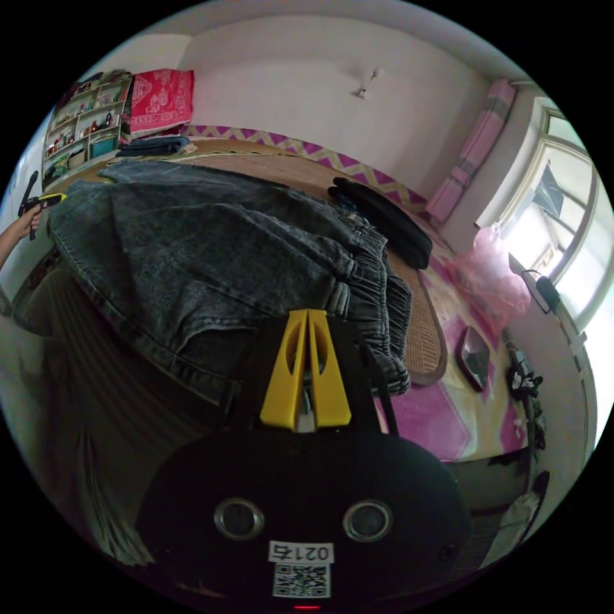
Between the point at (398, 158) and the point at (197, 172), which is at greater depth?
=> The point at (398, 158)
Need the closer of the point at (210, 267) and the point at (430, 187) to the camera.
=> The point at (210, 267)
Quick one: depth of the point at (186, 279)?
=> 21.7 cm
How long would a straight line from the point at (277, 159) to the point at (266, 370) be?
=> 141.4 cm
